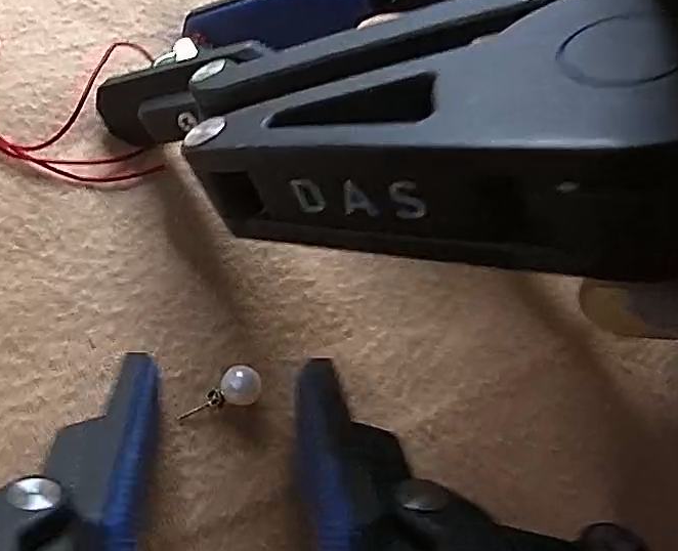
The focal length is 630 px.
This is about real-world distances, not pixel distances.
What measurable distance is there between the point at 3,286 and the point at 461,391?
10.9 cm

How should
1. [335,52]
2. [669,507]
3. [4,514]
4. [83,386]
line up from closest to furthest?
[4,514]
[335,52]
[83,386]
[669,507]

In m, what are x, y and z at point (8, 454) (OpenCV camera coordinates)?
(-0.065, 0.038, 0.113)

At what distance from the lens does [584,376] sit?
16.3cm

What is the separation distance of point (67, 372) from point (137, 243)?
0.035 meters

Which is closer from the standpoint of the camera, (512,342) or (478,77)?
(478,77)

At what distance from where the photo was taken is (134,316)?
133 mm

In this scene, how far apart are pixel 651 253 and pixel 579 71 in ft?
0.075

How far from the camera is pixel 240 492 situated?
0.125 metres

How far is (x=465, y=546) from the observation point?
73 mm

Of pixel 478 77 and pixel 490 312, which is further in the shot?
pixel 490 312

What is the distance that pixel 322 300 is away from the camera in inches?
5.82

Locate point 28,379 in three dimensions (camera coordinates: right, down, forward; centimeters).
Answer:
(-6.4, 2.3, 12.0)

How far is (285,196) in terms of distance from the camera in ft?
0.290

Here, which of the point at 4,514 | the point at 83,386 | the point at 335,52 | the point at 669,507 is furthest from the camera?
the point at 669,507

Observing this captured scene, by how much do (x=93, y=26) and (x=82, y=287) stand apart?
3.26 inches

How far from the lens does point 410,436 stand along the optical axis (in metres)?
0.141

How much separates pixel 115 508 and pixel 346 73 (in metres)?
0.074

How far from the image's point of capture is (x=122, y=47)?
0.534 feet

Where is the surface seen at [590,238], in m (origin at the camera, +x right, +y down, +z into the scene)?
(0.030, -0.004, 0.070)

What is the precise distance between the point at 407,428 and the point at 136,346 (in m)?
0.063

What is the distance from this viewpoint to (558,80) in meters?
0.069

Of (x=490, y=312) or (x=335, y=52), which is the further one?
(x=490, y=312)
